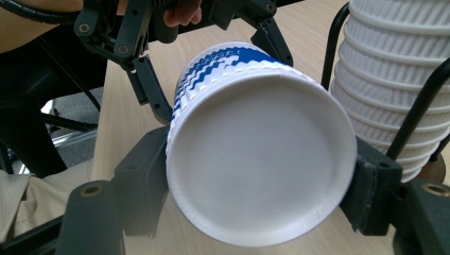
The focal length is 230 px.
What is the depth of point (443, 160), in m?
0.188
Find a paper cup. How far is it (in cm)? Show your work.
Pixel: (261, 140)
Edge pixels: (174, 108), (338, 201)
Span in the image = sqrt((338 - 174)^2 + (201 - 108)^2) = 189 px
True span ≈ 6.3 cm
Distance from the camera = focal length * true span / span in the image = 230 * 6.3 / 189 = 7.7 cm
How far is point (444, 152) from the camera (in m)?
0.207
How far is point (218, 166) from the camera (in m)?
0.073
